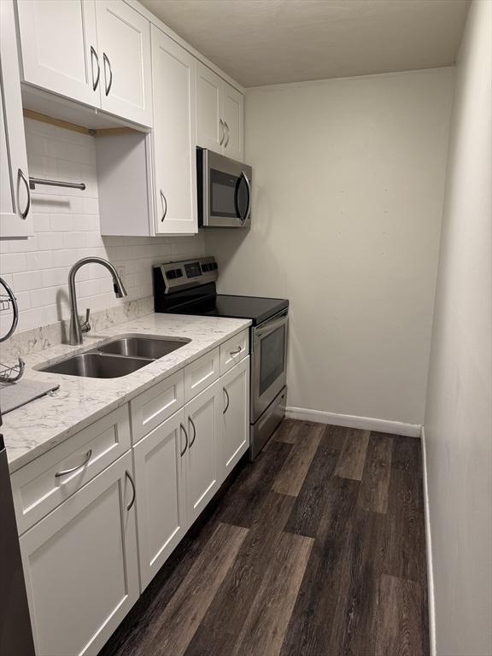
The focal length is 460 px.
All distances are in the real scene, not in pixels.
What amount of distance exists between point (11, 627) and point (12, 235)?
1.03 m

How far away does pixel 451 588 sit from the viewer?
1.27 metres

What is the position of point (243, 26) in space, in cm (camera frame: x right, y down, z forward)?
(-1, -142, 214)

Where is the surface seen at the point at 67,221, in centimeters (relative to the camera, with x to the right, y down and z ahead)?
(-80, -48, 207)

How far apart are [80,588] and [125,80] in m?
1.86

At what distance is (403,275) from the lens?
118 inches

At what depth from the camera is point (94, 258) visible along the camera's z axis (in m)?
1.96

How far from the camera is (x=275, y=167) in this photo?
3.16m

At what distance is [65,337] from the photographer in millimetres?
2070

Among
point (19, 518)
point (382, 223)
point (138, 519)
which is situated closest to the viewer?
point (19, 518)

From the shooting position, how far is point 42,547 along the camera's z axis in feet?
3.88

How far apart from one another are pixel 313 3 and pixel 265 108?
1.19 m

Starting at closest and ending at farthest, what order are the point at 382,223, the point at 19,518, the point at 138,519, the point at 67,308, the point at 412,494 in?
the point at 19,518
the point at 138,519
the point at 67,308
the point at 412,494
the point at 382,223

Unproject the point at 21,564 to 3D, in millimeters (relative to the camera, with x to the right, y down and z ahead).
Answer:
(-523, 550, 1065)

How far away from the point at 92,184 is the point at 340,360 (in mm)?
1990

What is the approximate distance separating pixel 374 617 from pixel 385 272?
79.0 inches

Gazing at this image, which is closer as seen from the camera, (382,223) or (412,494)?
(412,494)

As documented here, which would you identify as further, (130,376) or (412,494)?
(412,494)

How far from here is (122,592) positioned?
1.55 metres

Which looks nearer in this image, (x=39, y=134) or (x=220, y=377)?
(x=39, y=134)

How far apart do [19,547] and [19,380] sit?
661 mm

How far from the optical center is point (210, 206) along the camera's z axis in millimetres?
2629

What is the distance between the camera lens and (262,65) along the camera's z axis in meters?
2.67
